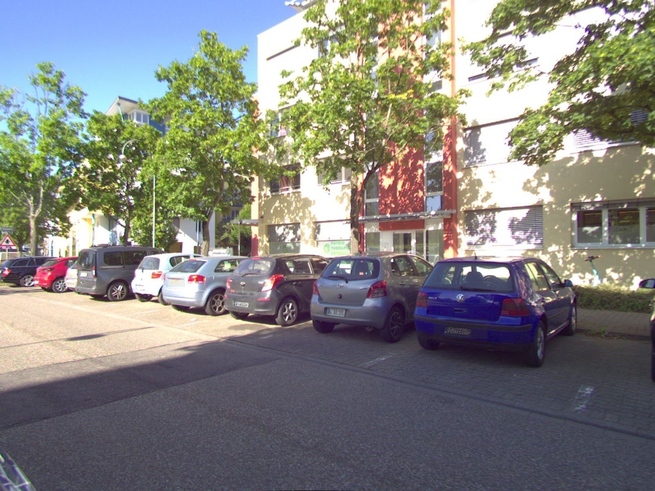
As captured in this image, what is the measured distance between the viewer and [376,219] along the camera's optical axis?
19.4m

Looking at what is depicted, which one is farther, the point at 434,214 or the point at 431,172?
the point at 431,172

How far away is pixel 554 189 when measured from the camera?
15.2 m

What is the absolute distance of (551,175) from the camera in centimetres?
1519

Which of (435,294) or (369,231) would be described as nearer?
(435,294)

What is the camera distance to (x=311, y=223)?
22.6 metres

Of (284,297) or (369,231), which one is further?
(369,231)

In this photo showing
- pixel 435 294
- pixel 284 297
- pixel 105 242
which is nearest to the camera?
pixel 435 294

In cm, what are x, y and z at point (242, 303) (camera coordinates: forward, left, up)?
(852, 180, -118)

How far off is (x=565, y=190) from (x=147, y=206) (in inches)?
893

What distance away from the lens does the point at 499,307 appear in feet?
17.2

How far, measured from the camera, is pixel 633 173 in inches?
541

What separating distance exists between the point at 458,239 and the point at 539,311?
12.6 meters

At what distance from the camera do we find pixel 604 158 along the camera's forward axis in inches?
560

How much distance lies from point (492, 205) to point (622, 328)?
9.34 m

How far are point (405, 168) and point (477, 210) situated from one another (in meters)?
3.64

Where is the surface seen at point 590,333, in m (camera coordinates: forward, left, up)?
(7.57, -4.75, -1.55)

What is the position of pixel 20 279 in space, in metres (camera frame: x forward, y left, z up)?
(18.97, 14.61, -1.56)

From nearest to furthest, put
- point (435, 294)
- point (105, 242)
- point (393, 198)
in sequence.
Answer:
point (435, 294), point (393, 198), point (105, 242)

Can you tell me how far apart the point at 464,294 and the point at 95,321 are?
29.3 ft

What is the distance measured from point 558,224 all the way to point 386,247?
22.9ft

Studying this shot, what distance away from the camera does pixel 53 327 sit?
919 cm

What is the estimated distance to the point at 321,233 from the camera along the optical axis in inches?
882
